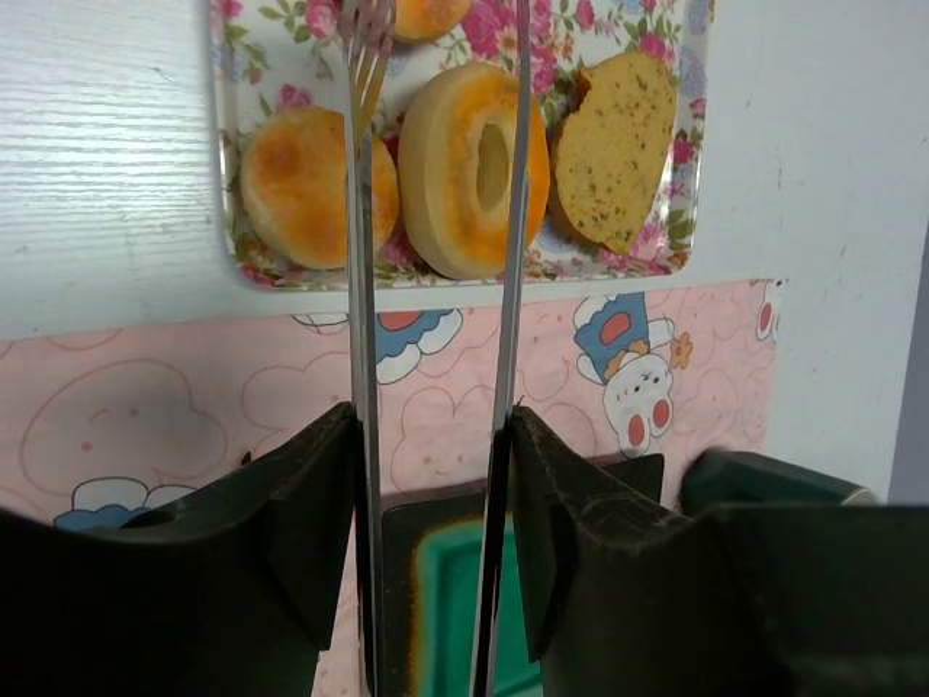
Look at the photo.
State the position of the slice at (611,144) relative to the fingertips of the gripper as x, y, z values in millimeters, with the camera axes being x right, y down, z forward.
(93, -132, 164)
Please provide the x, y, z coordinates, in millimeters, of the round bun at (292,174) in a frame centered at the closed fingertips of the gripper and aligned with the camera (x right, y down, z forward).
(-57, -87, 72)
